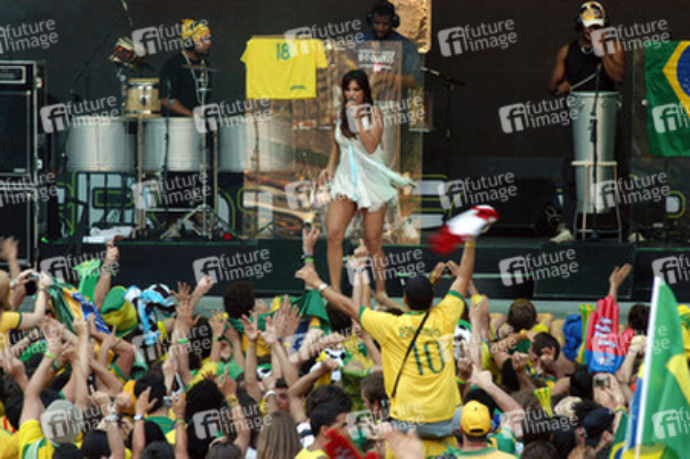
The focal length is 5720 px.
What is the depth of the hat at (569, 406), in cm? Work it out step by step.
Edges: (553, 415), (582, 400)
Real size ~ 20.0 cm
Size in pixels = sqrt((582 - 553)**2 + (415 - 400)**2) = 33 px
Depth = focal length * real size / size in pixels = 5720 * 20.0 / 33 = 3466.7 cm
